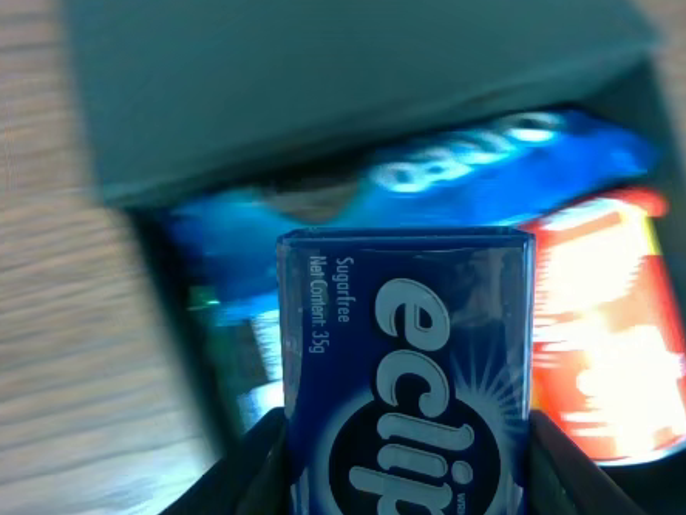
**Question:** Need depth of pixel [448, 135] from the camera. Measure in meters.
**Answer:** ~0.18 meters

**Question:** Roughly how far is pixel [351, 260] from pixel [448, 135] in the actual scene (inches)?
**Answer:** ~5 inches

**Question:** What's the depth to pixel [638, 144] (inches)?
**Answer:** ~7 inches

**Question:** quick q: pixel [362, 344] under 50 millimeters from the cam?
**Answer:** no

